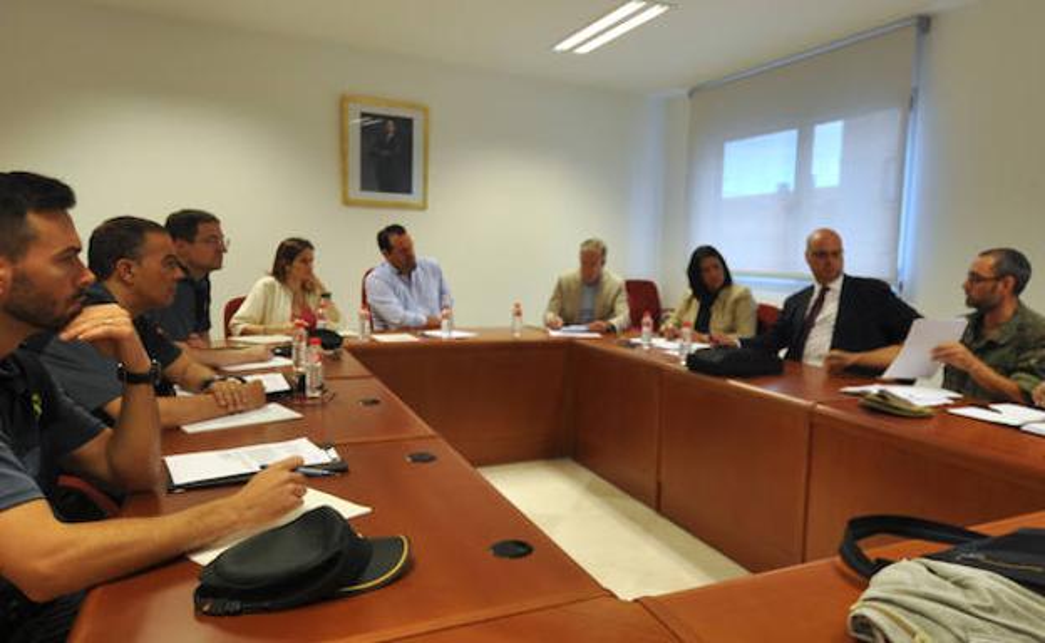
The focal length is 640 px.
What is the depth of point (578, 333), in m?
3.871
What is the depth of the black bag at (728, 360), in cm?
260.5
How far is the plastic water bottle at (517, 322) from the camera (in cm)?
394.3
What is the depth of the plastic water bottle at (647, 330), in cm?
357.8
